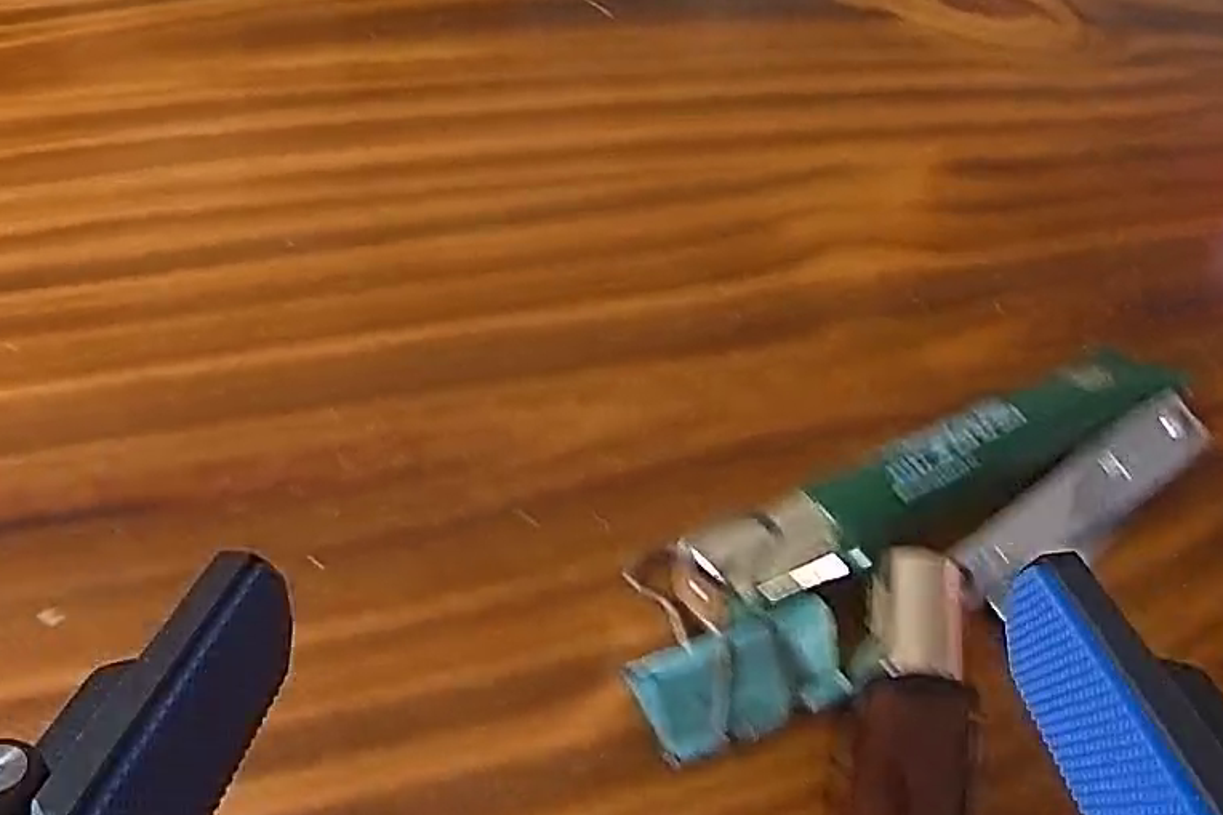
- Give your best guess for how wide the green tube at (935, 479) is.
- 20 mm
- Looking at this photo, what's the depth of the green tube at (935, 479)?
- 173 mm
